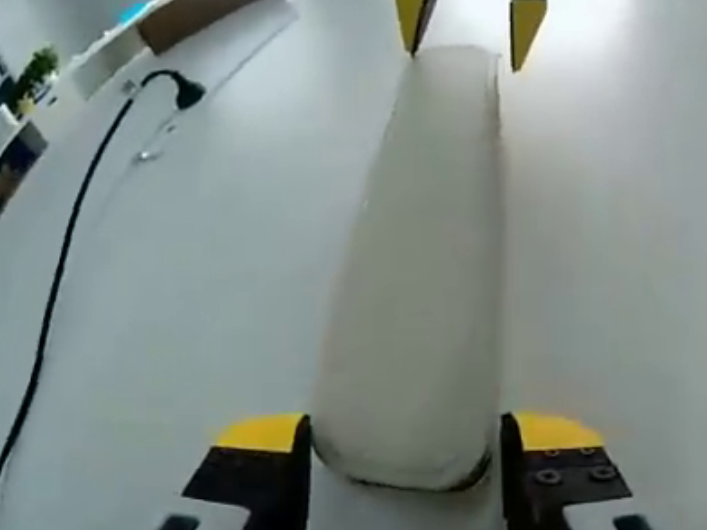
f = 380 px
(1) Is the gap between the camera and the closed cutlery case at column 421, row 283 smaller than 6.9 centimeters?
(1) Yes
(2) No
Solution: (2) No
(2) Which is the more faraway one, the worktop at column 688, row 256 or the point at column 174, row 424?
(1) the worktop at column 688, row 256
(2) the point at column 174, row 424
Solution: (2) the point at column 174, row 424
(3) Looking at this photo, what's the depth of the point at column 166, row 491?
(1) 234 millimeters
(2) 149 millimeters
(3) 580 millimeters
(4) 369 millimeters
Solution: (2) 149 millimeters
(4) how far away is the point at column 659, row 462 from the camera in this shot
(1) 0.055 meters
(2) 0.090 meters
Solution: (2) 0.090 meters
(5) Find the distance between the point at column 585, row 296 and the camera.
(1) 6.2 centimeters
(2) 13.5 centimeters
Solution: (2) 13.5 centimeters
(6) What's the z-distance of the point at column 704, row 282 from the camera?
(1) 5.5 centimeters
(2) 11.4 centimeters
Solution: (2) 11.4 centimeters
